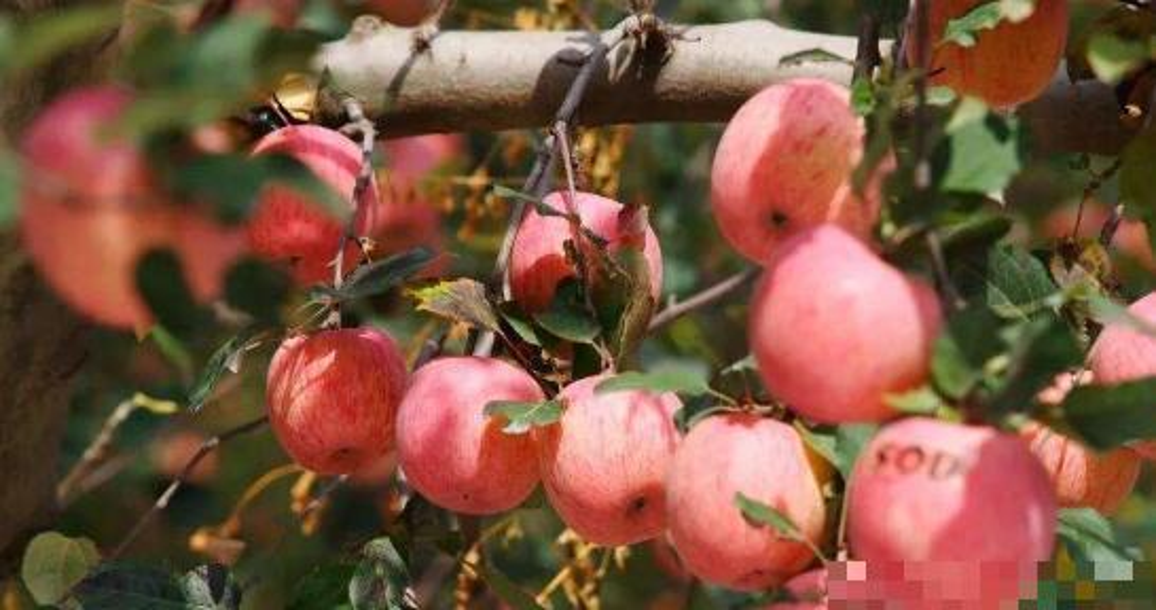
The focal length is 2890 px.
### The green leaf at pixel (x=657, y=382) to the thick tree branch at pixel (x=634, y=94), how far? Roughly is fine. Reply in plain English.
Around 0.4 metres, point to point.

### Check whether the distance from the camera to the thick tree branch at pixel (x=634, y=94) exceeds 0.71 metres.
Yep.

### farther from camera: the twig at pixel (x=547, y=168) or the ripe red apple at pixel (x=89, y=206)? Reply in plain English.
Looks like the twig.

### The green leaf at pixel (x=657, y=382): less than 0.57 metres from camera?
Nope.

